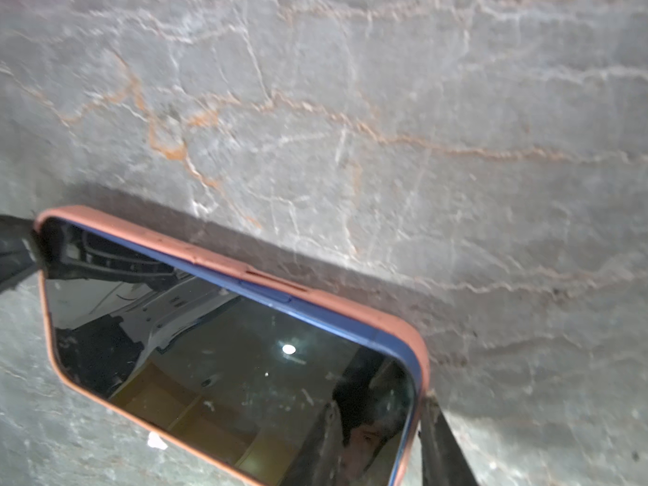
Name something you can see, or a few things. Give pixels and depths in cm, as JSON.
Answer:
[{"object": "case", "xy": [236, 266], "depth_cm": 11.1}, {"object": "screen", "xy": [218, 359], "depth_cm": 11.7}]

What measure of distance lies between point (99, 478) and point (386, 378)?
0.575 feet

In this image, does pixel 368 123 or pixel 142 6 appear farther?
pixel 142 6

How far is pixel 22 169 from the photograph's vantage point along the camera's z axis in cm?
15.4

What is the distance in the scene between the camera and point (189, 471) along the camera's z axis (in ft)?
0.51

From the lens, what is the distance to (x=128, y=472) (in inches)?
6.78

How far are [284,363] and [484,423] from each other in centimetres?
6.5

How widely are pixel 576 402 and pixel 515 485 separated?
0.03 meters

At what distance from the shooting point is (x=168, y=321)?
0.403ft

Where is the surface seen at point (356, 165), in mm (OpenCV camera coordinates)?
(10, -21, 94)

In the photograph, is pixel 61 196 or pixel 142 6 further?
pixel 61 196

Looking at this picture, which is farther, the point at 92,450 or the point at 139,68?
the point at 92,450

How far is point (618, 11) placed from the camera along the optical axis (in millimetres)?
61

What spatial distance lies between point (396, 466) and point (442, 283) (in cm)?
5.3

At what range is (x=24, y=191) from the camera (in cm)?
15.6

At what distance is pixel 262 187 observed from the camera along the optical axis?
10.8 centimetres

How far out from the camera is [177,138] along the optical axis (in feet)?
0.39

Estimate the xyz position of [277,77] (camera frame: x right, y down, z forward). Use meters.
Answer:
(-0.013, -0.046, 0.098)
